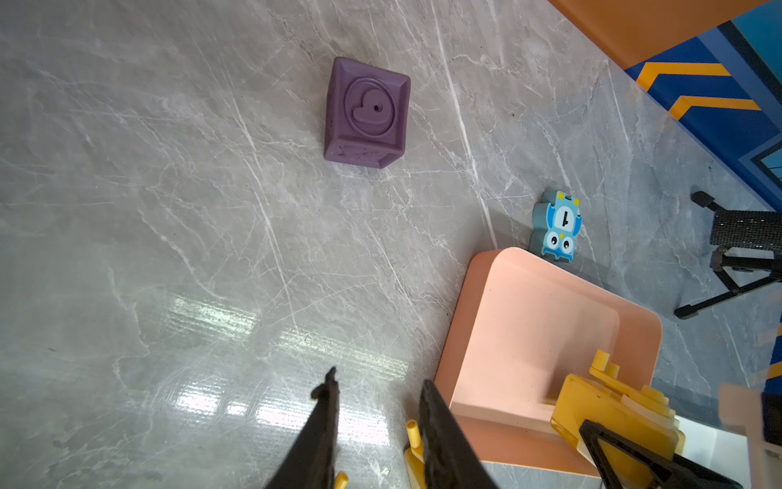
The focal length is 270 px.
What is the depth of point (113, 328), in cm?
19.6
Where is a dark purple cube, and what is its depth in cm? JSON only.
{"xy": [367, 99], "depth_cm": 19.6}
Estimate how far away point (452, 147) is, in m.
0.277
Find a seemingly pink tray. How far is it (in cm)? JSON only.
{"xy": [533, 323], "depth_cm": 31.7}
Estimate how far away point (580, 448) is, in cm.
27.8
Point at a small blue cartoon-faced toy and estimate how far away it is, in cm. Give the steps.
Pixel: (555, 214)
Edge pixels: (550, 253), (562, 192)
Apparent size = √((562 - 550)² + (253 - 192)²) = 62 px
Physical size ≈ 6.6 cm
Distance from the camera = focal length × physical size / apparent size = 270 × 6.6 / 62 = 28.7 cm
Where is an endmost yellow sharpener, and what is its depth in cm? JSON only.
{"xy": [633, 413], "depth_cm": 25.3}
